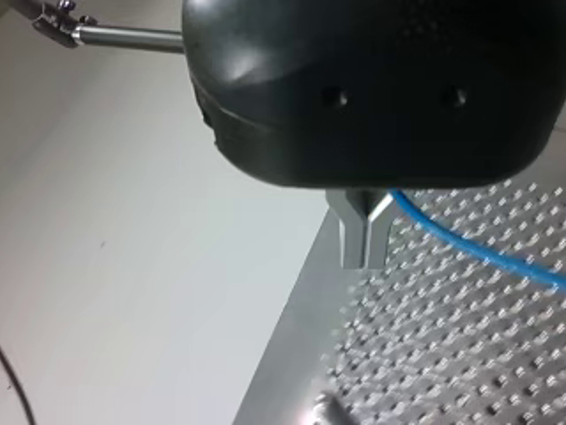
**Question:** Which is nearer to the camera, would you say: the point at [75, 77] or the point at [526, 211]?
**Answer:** the point at [526, 211]

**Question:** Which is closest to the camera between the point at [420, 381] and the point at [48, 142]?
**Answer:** the point at [420, 381]

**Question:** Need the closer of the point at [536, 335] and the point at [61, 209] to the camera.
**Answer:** the point at [536, 335]

